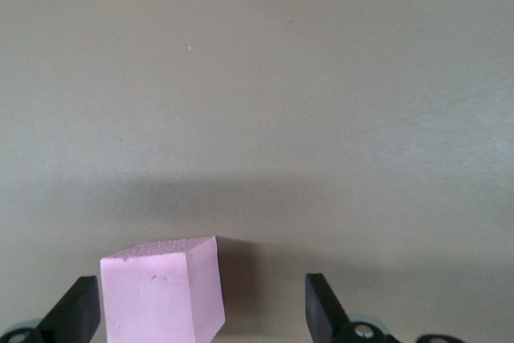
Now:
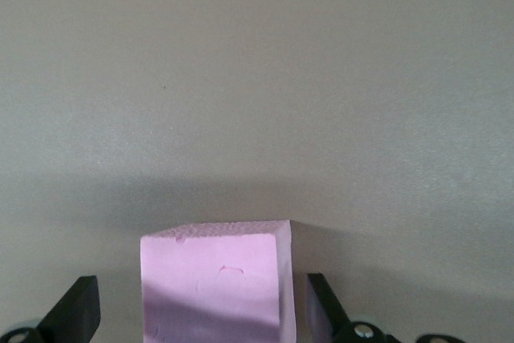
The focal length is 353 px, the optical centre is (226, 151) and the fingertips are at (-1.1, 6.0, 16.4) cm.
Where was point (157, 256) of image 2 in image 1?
[111, 271]
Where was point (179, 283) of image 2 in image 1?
[127, 288]
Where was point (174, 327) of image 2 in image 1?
[125, 320]
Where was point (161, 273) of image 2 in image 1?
[115, 282]
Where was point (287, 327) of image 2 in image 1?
[206, 318]
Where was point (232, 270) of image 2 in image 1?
[160, 278]
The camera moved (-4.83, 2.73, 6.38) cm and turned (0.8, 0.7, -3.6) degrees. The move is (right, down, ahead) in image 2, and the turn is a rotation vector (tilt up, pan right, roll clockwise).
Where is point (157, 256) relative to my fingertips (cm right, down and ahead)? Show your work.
Same point in image 1: (111, 271)
Lens distortion: small
Corrected for the turn = (111, 271) rotated by (-0.8, -0.7, 3.6) degrees = (98, 269)
Parallax in x = 98 - 157 = -59 px
Pixels from centre = 98 - 226 = -128 px
Depth = (focal length * move right - pixels from centre * move ahead) / parallax = (353 * (-4.83) - (-128) * 6.38) / (-59) = (-1704.99 - (-816.64)) / (-59) = -888.35 / (-59) = 15.1 cm
Right of the camera = (x - centre x) * depth / focal length = (157 - 226) * 15.1 / 353 = -3.0 cm
Down from the camera = (y - centre y) * depth / focal length = (256 - 151) * 15.1 / 353 = 4.5 cm
From the fingertips = (right, down, depth) - fingertips = (-3.0, 4.5, 15.1) - (-1.1, 6.0, 16.4) = (-1.9, -1.5, -1.3) cm
Between the fingers? maybe
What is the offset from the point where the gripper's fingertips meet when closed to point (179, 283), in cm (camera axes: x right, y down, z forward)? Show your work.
Same point in image 1: (127, 288)
Lens distortion: small
Corrected for the turn = (127, 288) rotated by (-0.8, -0.7, 3.6) degrees = (113, 288)
Parallax in x = 113 - 179 = -66 px
Pixels from centre = 113 - 226 = -113 px
Depth = (focal length * move right - pixels from centre * move ahead) / parallax = (353 * (-4.83) - (-113) * 6.38) / (-66) = (-1704.99 - (-720.94)) / (-66) = -984.05 / (-66) = 14.9 cm
Right of the camera = (x - centre x) * depth / focal length = (179 - 226) * 14.9 / 353 = -2.0 cm
Down from the camera = (y - centre y) * depth / focal length = (283 - 151) * 14.9 / 353 = 5.6 cm
From the fingertips = (right, down, depth) - fingertips = (-2.0, 5.6, 14.9) - (-1.1, 6.0, 16.4) = (-0.9, -0.4, -1.5) cm
Between the fingers? yes
